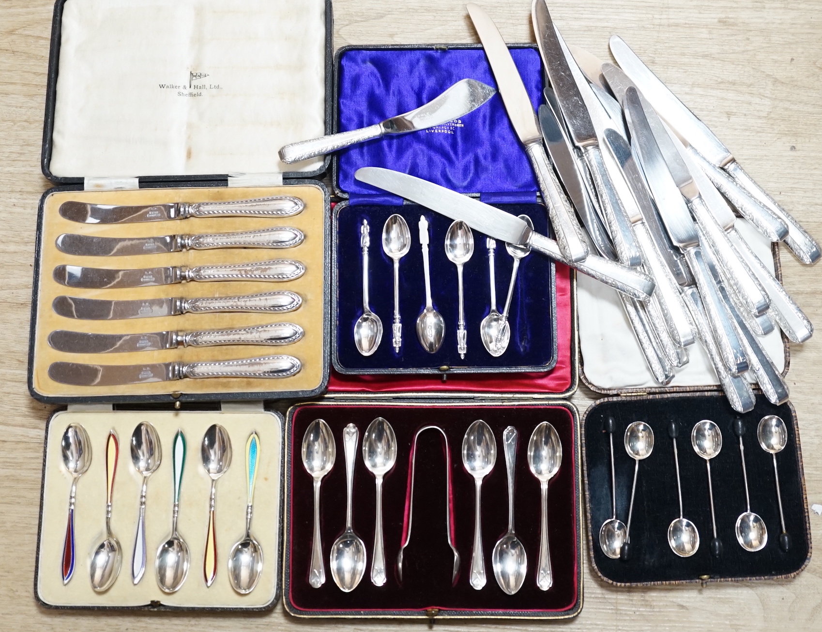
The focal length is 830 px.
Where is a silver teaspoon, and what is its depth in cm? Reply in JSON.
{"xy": [479, 470], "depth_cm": 53.4}
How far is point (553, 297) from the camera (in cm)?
54.4
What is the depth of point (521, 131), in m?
0.551
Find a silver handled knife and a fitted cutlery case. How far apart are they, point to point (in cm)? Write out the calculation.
Silver handled knife: pixel (502, 226), depth ≈ 53.8 cm
Fitted cutlery case: pixel (433, 510), depth ≈ 53.3 cm
Difference in the image plane ≈ 18.9 cm
Depth difference = 53.8 - 53.3 = 0.5 cm
Straight-line distance = √(difference in the image plane² + depth difference²) = √(18.9² + 0.5²) = 18.9 cm
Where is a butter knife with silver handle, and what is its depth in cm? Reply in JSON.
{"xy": [174, 340], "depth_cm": 53.8}
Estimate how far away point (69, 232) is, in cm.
55.1
